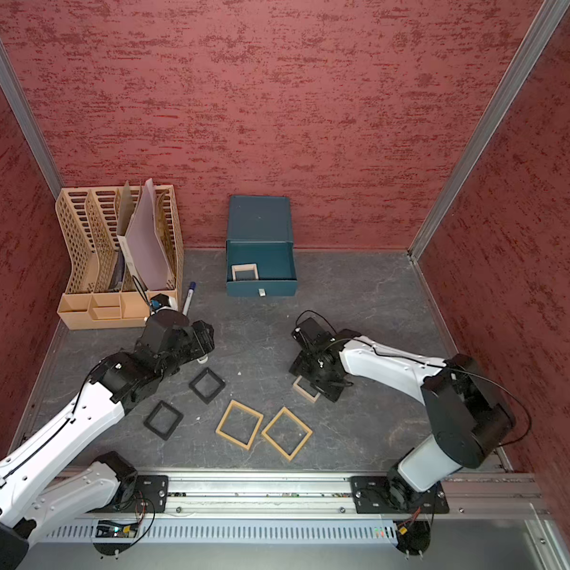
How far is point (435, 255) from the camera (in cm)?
116.0
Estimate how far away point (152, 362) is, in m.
0.559
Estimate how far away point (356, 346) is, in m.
0.627
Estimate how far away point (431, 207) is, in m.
1.126
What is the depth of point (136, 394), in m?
0.516
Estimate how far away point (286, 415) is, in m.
0.872
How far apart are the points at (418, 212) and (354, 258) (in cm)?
25.0
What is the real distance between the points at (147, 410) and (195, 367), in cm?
16.3
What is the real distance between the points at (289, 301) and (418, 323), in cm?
39.6
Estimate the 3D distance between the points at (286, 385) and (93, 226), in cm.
72.6
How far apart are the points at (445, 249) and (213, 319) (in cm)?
77.7
